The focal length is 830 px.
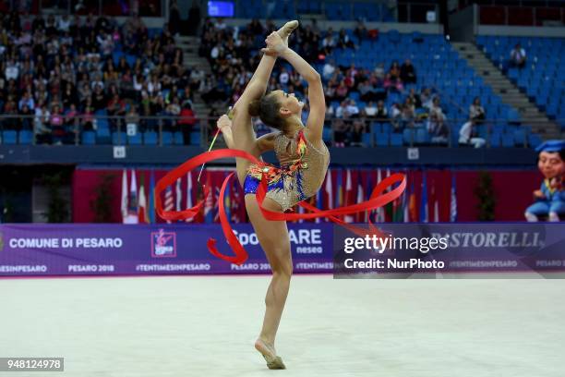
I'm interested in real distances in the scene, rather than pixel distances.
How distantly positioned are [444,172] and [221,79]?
7.47 meters

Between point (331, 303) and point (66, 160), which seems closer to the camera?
point (331, 303)

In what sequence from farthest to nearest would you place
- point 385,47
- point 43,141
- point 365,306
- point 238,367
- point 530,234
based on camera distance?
point 385,47, point 43,141, point 530,234, point 365,306, point 238,367

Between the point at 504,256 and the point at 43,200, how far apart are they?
14.9 meters

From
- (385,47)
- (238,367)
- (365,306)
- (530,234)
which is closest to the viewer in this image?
(238,367)

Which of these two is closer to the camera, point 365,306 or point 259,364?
point 259,364

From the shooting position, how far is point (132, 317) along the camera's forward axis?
9344mm

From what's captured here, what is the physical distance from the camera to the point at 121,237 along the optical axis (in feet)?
52.1

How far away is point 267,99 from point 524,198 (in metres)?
21.1

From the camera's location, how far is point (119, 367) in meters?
6.23

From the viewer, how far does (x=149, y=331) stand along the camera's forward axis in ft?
26.9

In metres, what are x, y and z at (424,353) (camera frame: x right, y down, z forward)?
(1.17, 1.36, 6.85)

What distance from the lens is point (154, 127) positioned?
2336cm

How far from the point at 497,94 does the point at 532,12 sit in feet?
20.8

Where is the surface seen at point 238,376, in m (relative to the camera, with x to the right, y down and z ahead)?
(-0.32, 1.35, 5.95)

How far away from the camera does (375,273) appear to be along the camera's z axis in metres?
15.4

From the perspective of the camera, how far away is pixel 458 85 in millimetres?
27969

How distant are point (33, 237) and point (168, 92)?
9.43 meters

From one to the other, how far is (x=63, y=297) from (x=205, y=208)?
11.3m

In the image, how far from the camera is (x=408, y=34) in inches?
1214

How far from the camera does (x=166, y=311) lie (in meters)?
9.88

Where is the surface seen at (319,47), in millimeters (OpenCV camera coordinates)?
(1263, -4755, 27953)

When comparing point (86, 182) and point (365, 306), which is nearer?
point (365, 306)
